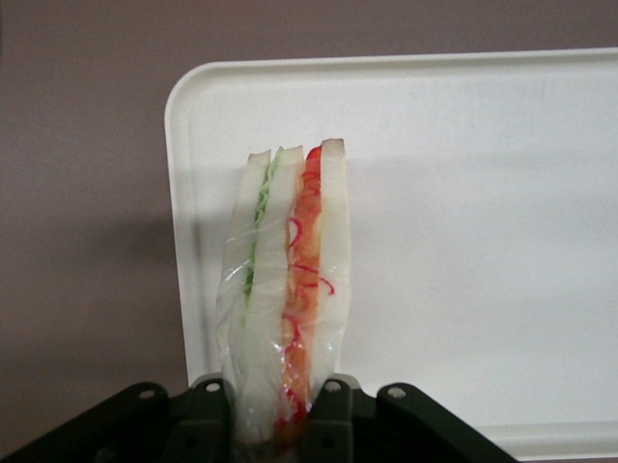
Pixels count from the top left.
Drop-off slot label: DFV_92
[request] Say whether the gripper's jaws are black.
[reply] Yes, they are black.
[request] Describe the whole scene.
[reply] A black gripper holds a wrapped sandwich with white bread and green and red fillings over a white tray. The tray is otherwise empty and rests on a plain brownish surface.
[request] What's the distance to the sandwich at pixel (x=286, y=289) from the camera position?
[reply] roughly 5.0 inches
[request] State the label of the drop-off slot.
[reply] DFV_92
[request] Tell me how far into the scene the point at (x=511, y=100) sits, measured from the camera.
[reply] roughly 9.1 inches
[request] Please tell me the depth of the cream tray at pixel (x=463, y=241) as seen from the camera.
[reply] roughly 9.6 inches
